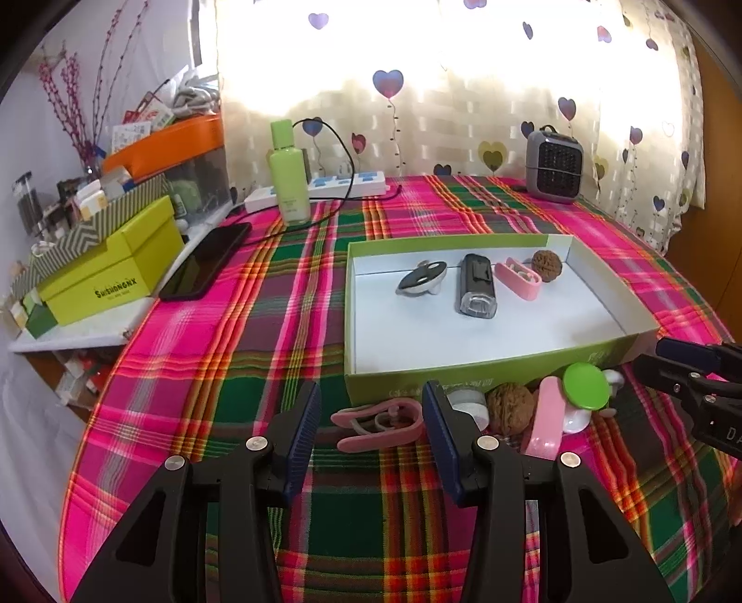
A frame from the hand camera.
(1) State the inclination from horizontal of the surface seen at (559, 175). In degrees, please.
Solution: 82 deg
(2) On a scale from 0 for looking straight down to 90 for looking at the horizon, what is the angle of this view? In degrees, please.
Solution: 51 deg
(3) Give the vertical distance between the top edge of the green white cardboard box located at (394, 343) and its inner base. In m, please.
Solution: 0.035m
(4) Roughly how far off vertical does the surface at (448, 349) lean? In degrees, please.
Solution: 90 deg
